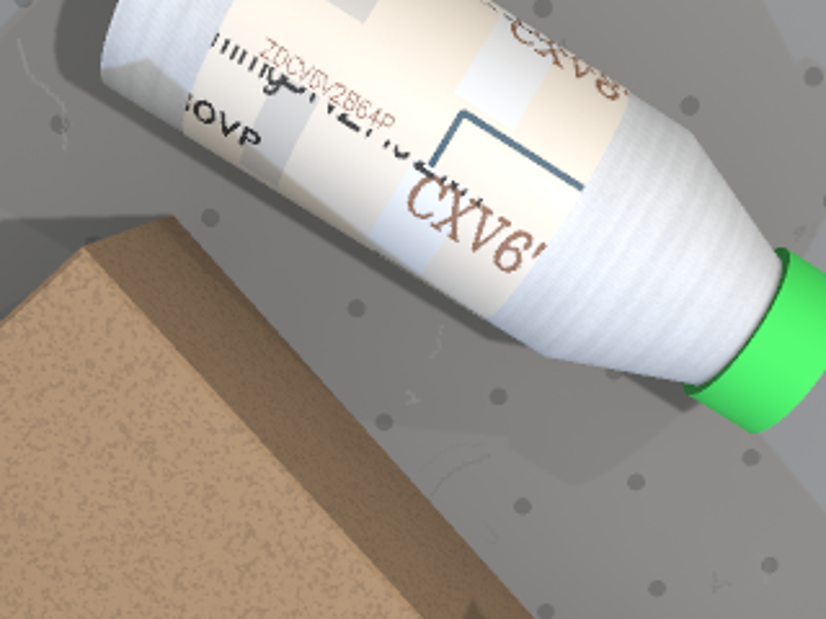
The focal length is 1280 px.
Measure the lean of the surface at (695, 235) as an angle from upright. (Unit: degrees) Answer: 58
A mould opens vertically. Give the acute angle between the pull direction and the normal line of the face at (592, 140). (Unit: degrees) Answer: 32
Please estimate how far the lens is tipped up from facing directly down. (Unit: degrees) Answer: 8
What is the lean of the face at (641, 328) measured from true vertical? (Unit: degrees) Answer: 56
